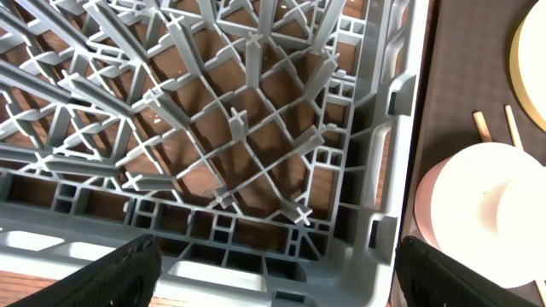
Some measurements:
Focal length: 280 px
What distance separates the spot at pixel (334, 84) from the camera? Use millimetres. No need to be exact. Leave out the unit.
271
What's the distance to the grey dish rack @ (255, 170) from the camera position? Use millimetres. No need to be exact. Leave out the unit.
261
Find the depth of the spot at pixel (72, 54). Use millimetres. No need to be exact. Leave out the unit.
252
Quick one: depth of the spot at pixel (392, 50)? Use millimetres. No need to be exact. Leave out the unit.
222
Find the distance between the spot at pixel (84, 149) and the camera. Use millimetres. No need to be exact. Leave out the unit.
243
I'd like the distance from the camera to the spot at pixel (166, 260). Use millimetres. No need to be exact. Leave out the unit.
196
